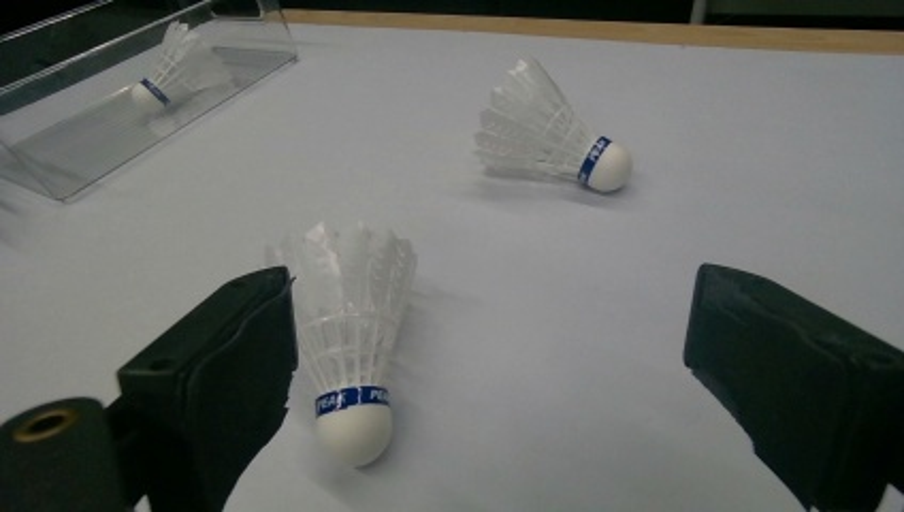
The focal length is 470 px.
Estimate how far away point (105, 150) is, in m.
0.377
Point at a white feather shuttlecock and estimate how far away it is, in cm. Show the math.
Pixel: (352, 265)
Edge pixels: (341, 233), (388, 441)
Apparent size = √((388 − 341)² + (441 − 233)²) = 213 px
True size ≈ 7.5 cm
Distance = focal length × true size / apparent size = 470 × 7.5 / 213 = 16.5 cm
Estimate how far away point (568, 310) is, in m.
0.200
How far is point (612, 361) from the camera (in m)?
0.180
